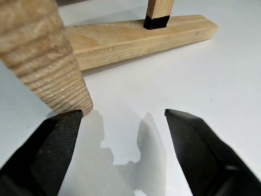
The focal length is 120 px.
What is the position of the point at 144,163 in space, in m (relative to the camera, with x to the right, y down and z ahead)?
(0.013, 0.047, 0.098)

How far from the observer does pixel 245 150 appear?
11.3 cm

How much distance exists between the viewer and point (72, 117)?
8.2cm

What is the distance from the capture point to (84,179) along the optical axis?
90 mm

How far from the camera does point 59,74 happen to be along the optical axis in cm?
6.9

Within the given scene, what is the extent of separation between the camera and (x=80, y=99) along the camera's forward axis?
0.095 meters

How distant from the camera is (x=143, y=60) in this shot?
0.521 ft

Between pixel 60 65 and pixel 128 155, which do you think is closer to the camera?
pixel 60 65

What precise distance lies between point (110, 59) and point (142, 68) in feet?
0.141

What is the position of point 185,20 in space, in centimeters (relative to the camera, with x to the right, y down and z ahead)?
(7.9, -11.6, 17.0)

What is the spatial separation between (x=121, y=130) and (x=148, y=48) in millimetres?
99

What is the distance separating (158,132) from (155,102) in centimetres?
3.1

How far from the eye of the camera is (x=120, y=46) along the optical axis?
122mm

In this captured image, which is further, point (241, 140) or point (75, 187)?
point (241, 140)

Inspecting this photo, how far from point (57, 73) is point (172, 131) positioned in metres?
0.080

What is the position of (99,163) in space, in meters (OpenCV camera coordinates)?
(-0.022, 0.045, 0.096)

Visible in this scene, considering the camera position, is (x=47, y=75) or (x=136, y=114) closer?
(x=47, y=75)

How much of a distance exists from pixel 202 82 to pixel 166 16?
8.7 centimetres

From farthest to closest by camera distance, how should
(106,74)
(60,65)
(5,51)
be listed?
(106,74) > (60,65) > (5,51)

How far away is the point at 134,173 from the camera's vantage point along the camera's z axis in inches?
3.71

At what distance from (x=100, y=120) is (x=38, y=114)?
0.056m

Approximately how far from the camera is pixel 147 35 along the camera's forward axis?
13.4cm

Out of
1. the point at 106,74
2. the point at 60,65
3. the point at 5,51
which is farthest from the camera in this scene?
the point at 106,74
